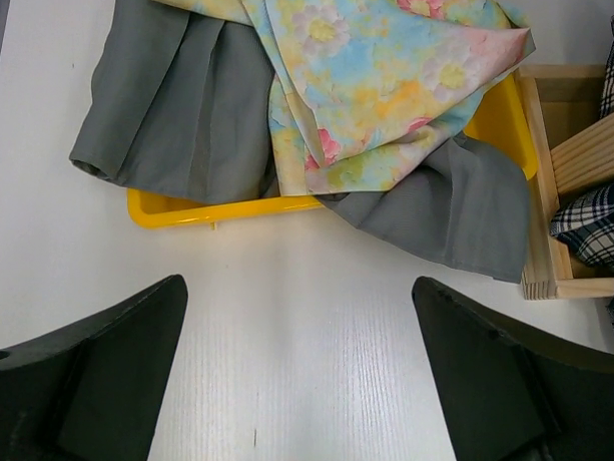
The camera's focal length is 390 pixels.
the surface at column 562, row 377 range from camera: 2.6 inches
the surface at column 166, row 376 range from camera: 5.0 inches
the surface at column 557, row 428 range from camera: 2.6 inches
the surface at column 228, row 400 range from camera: 14.0 inches
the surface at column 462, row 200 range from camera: 12.4 inches
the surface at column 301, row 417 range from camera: 14.0 inches
